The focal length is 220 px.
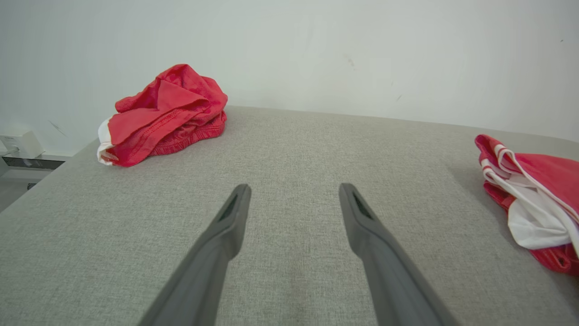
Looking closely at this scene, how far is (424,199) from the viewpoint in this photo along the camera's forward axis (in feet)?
0.771

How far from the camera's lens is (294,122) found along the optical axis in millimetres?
378

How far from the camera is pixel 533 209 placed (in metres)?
0.193

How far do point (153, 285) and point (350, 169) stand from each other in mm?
221

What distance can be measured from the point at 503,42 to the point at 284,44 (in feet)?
1.815

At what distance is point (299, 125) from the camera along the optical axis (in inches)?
14.61

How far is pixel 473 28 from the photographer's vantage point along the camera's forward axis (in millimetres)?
516

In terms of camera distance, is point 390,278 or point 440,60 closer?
point 390,278

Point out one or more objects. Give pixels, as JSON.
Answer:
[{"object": "garment", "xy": [543, 181]}]

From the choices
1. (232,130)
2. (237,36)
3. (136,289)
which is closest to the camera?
(136,289)

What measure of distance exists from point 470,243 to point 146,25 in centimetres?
73.7

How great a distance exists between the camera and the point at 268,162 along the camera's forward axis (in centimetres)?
27.5

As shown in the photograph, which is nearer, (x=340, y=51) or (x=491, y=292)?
(x=491, y=292)

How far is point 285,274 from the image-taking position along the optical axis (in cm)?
17.0

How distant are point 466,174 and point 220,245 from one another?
1.046 feet

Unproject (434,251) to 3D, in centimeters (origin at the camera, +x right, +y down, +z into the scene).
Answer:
(12.9, 8.3, 19.0)

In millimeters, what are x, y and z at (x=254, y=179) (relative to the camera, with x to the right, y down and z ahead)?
(-36, 26, 249)

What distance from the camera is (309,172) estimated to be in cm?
26.1
